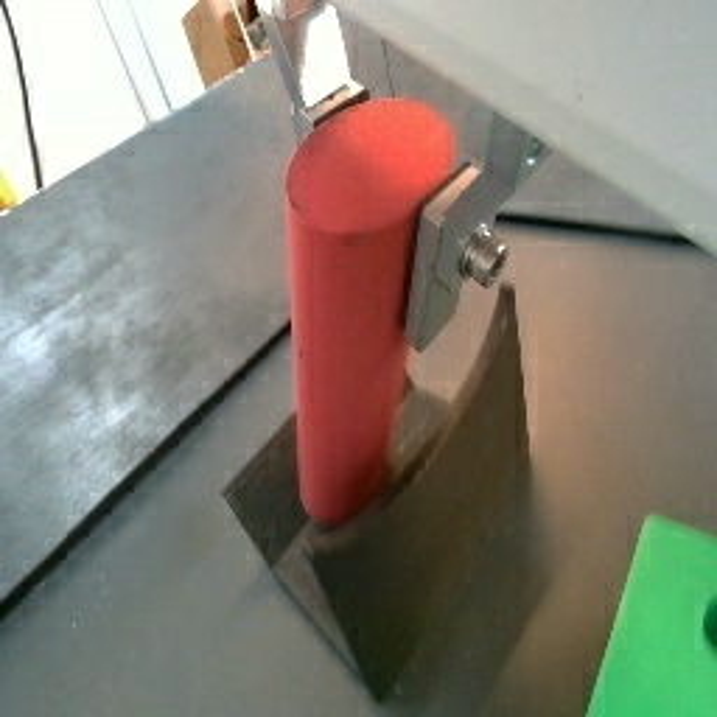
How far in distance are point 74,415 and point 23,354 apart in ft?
0.17

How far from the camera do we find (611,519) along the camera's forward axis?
0.627 ft

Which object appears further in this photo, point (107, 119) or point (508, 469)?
point (107, 119)

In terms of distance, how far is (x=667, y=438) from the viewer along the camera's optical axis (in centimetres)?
20.6

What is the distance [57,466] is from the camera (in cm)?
30.9

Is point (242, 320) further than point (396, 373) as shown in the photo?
Yes

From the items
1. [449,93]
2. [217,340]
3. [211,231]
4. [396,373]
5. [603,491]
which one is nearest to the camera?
[396,373]

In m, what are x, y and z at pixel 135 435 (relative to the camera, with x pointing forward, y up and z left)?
(0.328, -0.042, 0.161)

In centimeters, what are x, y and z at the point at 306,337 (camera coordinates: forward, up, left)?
(14.4, 0.6, 1.4)

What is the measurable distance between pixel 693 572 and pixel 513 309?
3.78 inches

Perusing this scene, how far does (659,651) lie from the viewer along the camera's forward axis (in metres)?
0.11

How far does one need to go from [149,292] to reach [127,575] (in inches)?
6.80

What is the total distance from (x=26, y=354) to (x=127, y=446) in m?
0.09

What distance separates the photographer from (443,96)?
44.6 centimetres

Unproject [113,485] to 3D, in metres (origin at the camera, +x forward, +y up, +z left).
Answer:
(0.314, -0.067, 0.171)

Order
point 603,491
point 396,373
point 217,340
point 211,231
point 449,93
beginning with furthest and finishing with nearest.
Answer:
point 449,93
point 211,231
point 217,340
point 603,491
point 396,373

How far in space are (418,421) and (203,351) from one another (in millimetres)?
193

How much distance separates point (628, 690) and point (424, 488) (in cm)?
7.7

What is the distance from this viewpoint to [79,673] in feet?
0.77

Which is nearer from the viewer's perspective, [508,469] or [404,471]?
[404,471]

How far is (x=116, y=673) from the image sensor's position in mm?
226

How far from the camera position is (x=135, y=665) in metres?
0.23

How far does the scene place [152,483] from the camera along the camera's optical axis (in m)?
0.32
